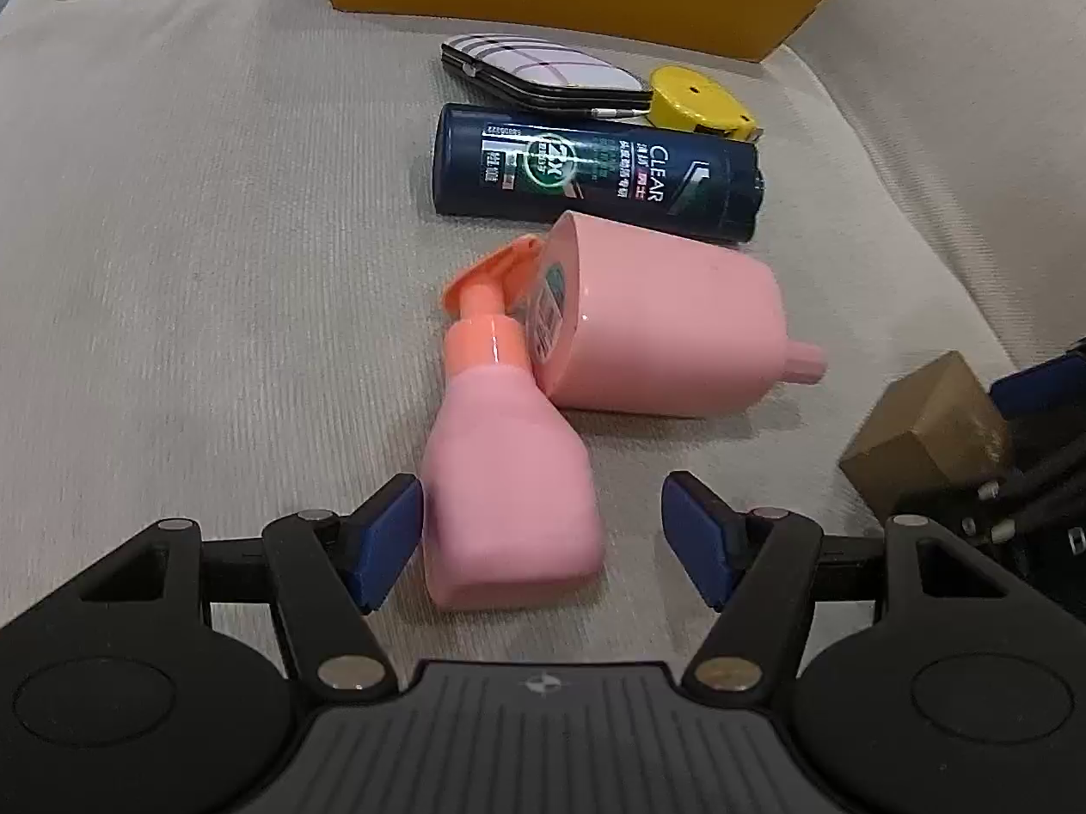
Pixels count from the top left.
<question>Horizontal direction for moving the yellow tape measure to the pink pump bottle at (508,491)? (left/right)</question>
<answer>left</answer>
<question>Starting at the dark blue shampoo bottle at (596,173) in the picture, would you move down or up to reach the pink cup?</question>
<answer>down</answer>
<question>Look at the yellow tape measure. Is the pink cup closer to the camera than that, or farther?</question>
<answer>closer</answer>
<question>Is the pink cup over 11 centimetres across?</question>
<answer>no</answer>
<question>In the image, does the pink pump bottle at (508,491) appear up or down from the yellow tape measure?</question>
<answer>down</answer>
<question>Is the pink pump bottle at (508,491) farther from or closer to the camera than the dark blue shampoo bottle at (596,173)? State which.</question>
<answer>closer</answer>
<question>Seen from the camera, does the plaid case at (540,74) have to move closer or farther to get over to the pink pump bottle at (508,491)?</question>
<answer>closer</answer>
